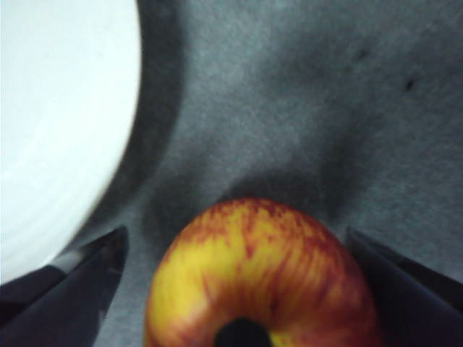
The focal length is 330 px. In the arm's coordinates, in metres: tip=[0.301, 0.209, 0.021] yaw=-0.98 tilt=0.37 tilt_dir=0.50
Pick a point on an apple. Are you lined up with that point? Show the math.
Apple: pixel (255, 259)
Spot straight below the gripper: (236, 235)
Offset right in the picture ≈ 0.001 m
Offset up in the picture ≈ 0.005 m, after correcting for the viewing angle (in raw pixels, the point is below the landing spot)
Picture right, in the arm's axes = (cos(yaw), sin(yaw)) = (cos(-0.98), sin(-0.98)) = (0.557, -0.830)
Picture up, in the arm's axes = (-sin(yaw), cos(yaw)) = (0.830, 0.557)
Move = offset right · picture right + offset up · picture up = 0.001 · (0.557, -0.830) + 0.005 · (0.830, 0.557) = (0.005, 0.002) m
Goal = tip + move = (0.301, 0.209) + (0.005, 0.002) = (0.306, 0.211) m
Distance to move = √(0.005² + 0.002²) = 0.005 m
Lined up (within 0.02 m)? 0.005 < 0.02, so yes
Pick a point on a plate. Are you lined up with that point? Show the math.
Plate: pixel (71, 53)
Spot straight below the gripper: (236, 235)
Offset right in the picture ≈ -0.066 m
Offset up in the picture ≈ 0.072 m
Picture right, in the arm's axes = (cos(yaw), sin(yaw)) = (cos(-0.98), sin(-0.98)) = (0.557, -0.830)
Picture up, in the arm's axes = (-sin(yaw), cos(yaw)) = (0.830, 0.557)
Move = offset right · picture right + offset up · picture up = -0.066 · (0.557, -0.830) + 0.072 · (0.830, 0.557) = (0.023, 0.095) m
Goal = tip + move = (0.301, 0.209) + (0.023, 0.095) = (0.324, 0.304) m
Distance to move = √(0.023² + 0.095²) = 0.098 m
Lined up (within 0.02 m)? 0.098 ≥ 0.02, so no
